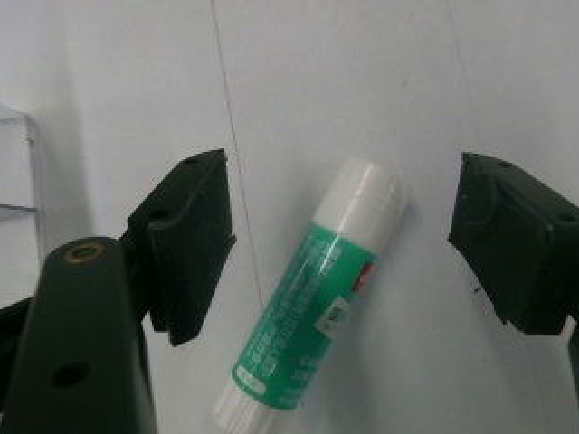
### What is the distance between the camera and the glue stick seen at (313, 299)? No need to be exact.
The camera is 5in from the glue stick seen at (313, 299).

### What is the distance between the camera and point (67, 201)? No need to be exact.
The camera is 6in from point (67, 201).

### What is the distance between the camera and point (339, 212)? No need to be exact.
The camera is 5in from point (339, 212).

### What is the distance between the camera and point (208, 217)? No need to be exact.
The camera is 4in from point (208, 217).

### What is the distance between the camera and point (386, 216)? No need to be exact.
The camera is 5in from point (386, 216).

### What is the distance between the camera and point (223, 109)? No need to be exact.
The camera is 6in from point (223, 109).

